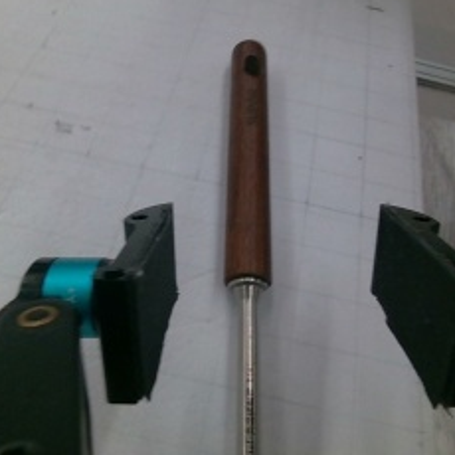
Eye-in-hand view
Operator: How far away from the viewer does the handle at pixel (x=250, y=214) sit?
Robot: 15.8 cm
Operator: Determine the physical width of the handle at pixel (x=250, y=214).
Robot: 1.6 cm
